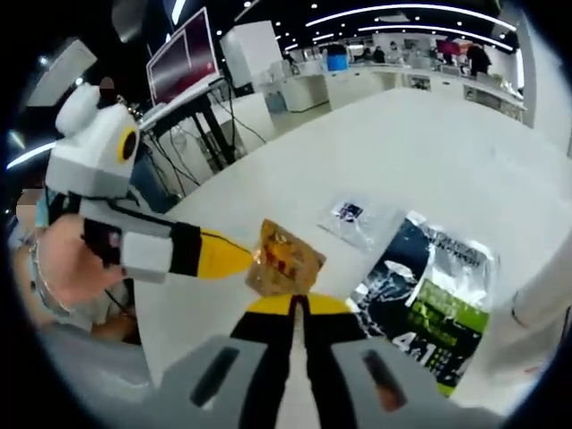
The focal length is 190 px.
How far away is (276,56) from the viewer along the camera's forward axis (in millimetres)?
3256

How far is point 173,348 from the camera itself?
0.13m

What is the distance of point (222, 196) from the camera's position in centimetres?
29.5

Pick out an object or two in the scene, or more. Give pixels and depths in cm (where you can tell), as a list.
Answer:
- small clear sachet (353,217)
- monitor stand (213,131): 57.9 cm
- table (465,152)
- gold sachet (283,260): 13.2 cm

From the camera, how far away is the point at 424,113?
1.111 feet

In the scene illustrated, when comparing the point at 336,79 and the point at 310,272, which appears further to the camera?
the point at 336,79

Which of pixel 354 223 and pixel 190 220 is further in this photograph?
pixel 190 220

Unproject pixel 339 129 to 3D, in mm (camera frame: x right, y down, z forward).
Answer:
(112, -181, 358)

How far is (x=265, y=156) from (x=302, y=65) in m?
3.30

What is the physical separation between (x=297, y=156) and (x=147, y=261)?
0.28 m

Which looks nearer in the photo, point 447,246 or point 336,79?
point 447,246

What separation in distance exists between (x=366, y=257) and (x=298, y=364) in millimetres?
105

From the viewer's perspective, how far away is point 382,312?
108mm

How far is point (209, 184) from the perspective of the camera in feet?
1.15

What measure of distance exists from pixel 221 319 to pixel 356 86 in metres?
2.80

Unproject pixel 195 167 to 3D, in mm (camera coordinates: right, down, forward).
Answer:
(-834, -422, 1551)

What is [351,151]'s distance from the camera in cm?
27.9

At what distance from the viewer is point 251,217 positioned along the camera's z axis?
9.25 inches
